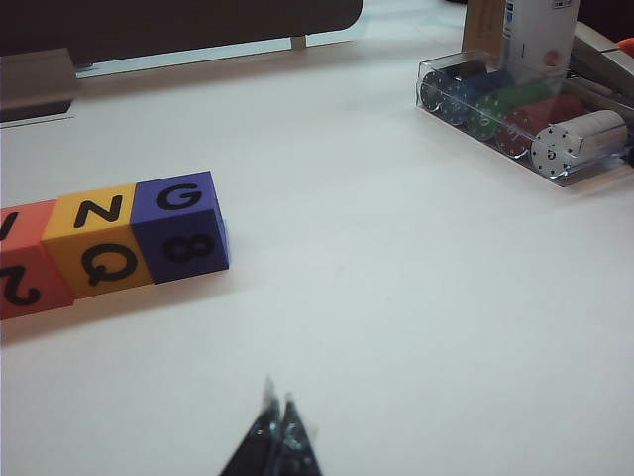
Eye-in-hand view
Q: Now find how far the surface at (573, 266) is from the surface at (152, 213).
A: That's roughly 27.1 centimetres.
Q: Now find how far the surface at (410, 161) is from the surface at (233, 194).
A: That's roughly 16.4 centimetres.
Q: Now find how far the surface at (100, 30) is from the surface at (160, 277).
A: That's roughly 48.7 centimetres.
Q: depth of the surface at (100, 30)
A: Around 62.3 centimetres.
